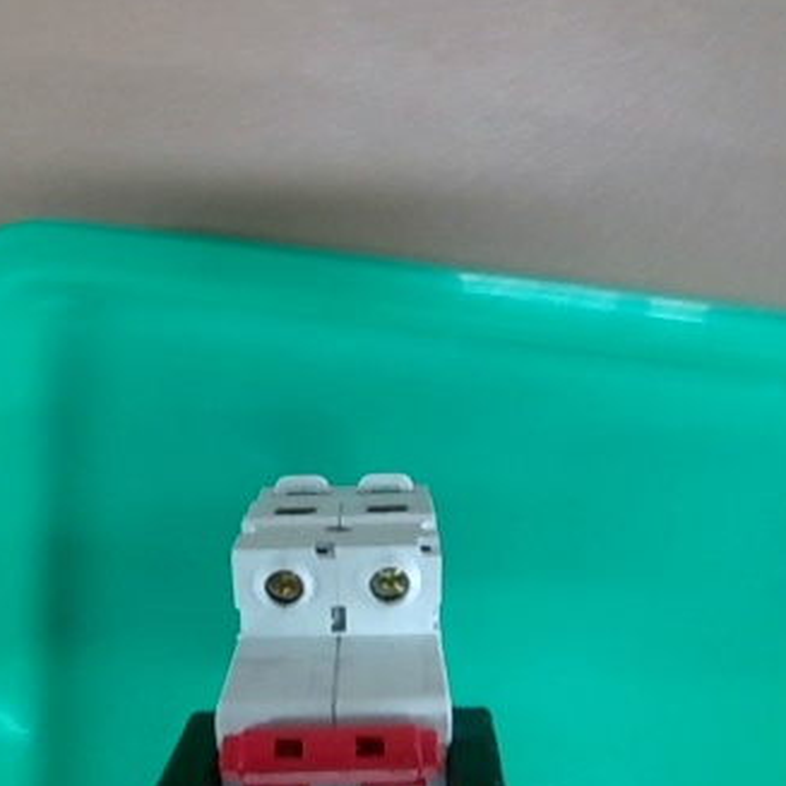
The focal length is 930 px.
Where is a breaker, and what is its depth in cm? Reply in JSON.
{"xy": [332, 705], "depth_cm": 13.8}
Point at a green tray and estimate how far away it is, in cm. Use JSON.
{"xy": [770, 554], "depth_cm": 29.3}
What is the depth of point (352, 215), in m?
0.265
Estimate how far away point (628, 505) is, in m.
0.288
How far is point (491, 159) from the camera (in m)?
0.262
